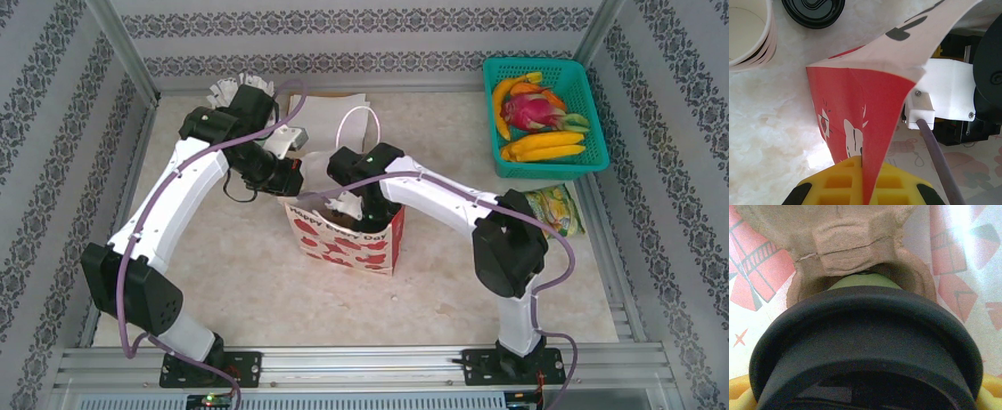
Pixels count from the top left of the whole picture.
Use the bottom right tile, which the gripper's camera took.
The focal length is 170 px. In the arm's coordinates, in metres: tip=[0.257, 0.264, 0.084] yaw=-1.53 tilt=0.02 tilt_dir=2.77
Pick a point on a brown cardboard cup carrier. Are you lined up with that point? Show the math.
Brown cardboard cup carrier: pixel (852, 243)
Going straight down, the gripper lands at: (866, 308)
Offset right in the picture ≈ -0.007 m
Offset up in the picture ≈ 0.063 m
Picture right, in the arm's axes = (cos(yaw), sin(yaw)) = (cos(-1.53), sin(-1.53)) = (0.041, -0.999)
Picture up, in the arm's axes = (-sin(yaw), cos(yaw)) = (0.999, 0.041)
Move = offset right × picture right + offset up × picture up = -0.007 × (0.041, -0.999) + 0.063 × (0.999, 0.041) = (0.063, 0.010) m
Goal = tip + move = (0.257, 0.264) + (0.063, 0.010) = (0.320, 0.274) m
Distance to move = √(0.063² + 0.010²) = 0.064 m
Lined up (within 0.02 m)? 0.064 ≥ 0.02, so no
